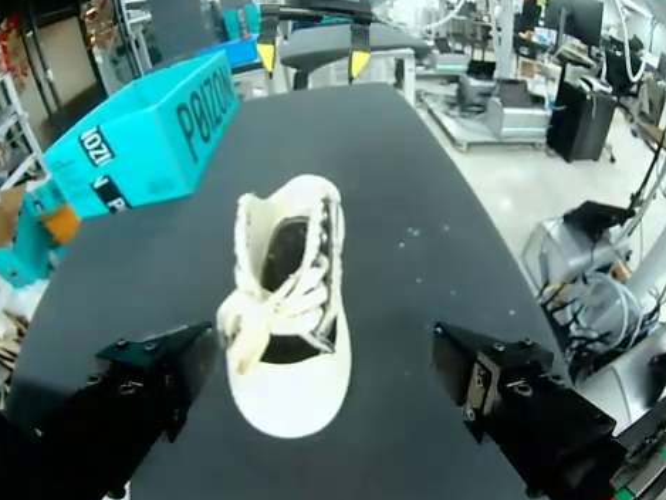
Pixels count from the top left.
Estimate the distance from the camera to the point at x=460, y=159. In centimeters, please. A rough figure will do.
The depth is 169cm.
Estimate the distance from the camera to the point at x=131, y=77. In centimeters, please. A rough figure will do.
The depth is 252cm.
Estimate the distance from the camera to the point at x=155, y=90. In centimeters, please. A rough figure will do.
The depth is 61cm.
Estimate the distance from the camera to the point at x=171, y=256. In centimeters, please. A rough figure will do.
The depth is 34cm.
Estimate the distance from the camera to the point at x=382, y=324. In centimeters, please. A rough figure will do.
The depth is 26cm.
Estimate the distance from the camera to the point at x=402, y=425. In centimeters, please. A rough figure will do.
The depth is 20cm.
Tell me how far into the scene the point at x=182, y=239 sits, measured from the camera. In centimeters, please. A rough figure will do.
Looks like 36cm.
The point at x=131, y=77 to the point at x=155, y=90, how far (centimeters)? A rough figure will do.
Around 314cm.
